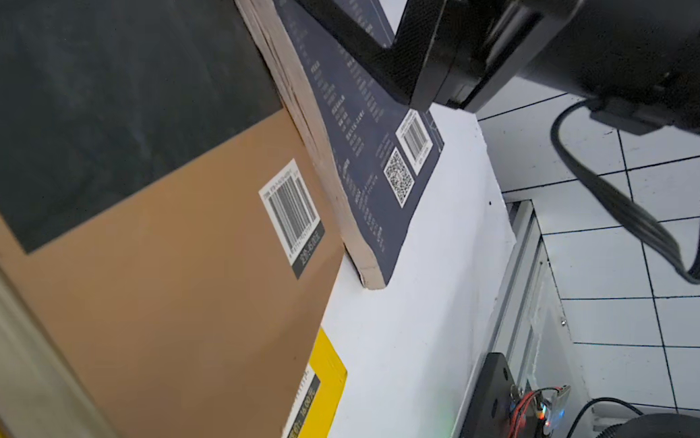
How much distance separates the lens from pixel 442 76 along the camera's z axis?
16.4 cm

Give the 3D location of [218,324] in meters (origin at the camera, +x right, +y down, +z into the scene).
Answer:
(-0.034, 0.026, 0.113)

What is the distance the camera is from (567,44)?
0.455 ft

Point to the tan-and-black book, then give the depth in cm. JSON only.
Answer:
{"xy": [112, 128], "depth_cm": 9.9}

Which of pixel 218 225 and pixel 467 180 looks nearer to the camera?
pixel 218 225

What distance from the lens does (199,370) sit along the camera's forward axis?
0.338 ft

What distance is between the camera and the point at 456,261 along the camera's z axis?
34.5cm

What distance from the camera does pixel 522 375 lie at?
0.414 metres

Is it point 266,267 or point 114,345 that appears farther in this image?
point 266,267

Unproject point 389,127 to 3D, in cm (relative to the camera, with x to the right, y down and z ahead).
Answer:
(2.1, -4.6, 26.2)

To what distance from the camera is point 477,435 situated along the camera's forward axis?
30.8 centimetres

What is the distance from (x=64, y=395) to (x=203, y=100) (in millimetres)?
86

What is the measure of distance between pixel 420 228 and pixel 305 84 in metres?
0.148

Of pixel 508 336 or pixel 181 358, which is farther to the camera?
pixel 508 336

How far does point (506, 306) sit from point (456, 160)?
131mm

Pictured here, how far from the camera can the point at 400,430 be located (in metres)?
0.251

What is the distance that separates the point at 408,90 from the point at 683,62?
9.3 centimetres

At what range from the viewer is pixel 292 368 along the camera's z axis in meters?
0.136
